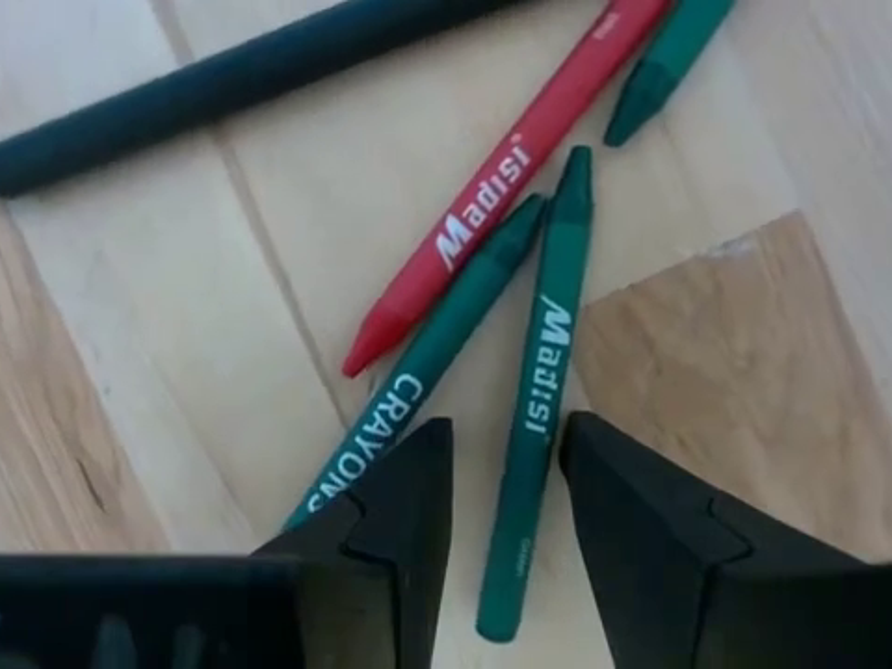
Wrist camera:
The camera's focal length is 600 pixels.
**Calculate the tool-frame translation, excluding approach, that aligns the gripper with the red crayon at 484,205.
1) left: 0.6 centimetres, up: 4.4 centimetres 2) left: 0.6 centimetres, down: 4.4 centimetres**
1)

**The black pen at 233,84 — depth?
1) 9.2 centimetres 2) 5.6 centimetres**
1)

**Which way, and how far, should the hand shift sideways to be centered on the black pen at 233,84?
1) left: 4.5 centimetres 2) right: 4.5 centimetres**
1)

